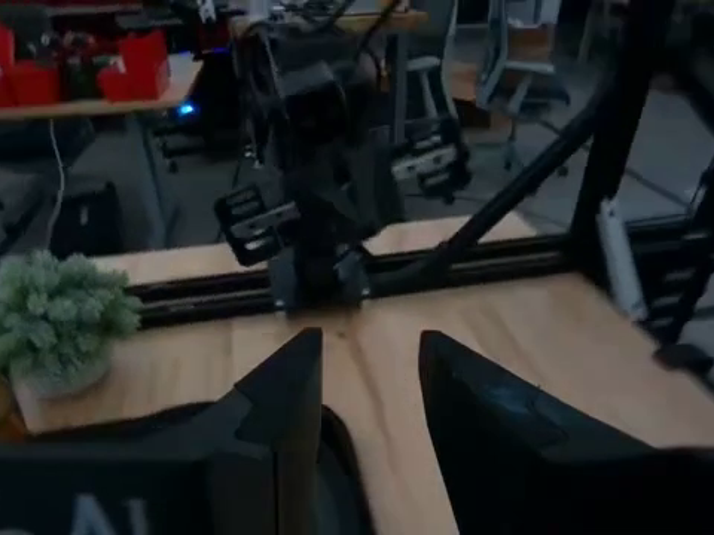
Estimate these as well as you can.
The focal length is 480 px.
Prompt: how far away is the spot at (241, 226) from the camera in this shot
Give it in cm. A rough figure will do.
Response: Approximately 36 cm.

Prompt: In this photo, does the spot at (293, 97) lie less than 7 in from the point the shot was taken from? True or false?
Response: False.

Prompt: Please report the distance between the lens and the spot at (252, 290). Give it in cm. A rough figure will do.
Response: The depth is 64 cm.

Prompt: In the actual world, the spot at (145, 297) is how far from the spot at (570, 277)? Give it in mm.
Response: Just about 576 mm.

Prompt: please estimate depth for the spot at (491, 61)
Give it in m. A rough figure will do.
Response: Depth: 2.78 m.

